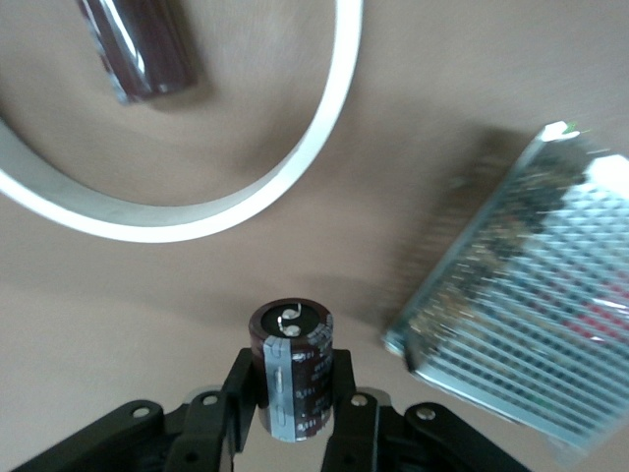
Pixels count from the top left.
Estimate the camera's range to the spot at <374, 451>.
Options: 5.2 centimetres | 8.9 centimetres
8.9 centimetres
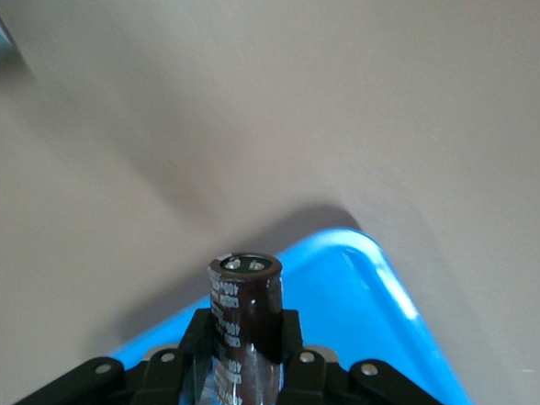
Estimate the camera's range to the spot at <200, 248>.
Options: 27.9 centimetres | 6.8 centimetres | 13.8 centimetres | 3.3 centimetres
27.9 centimetres
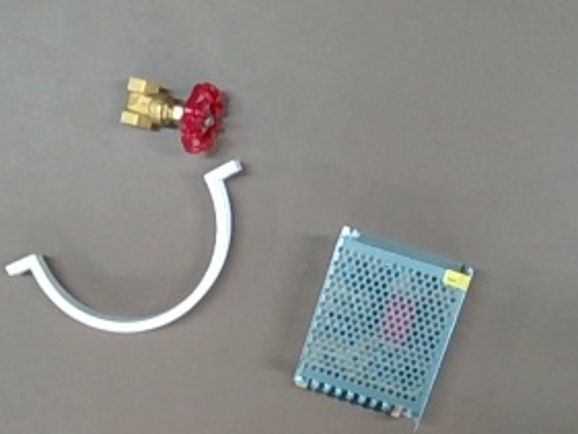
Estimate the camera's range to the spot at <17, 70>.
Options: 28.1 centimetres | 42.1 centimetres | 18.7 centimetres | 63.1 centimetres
63.1 centimetres
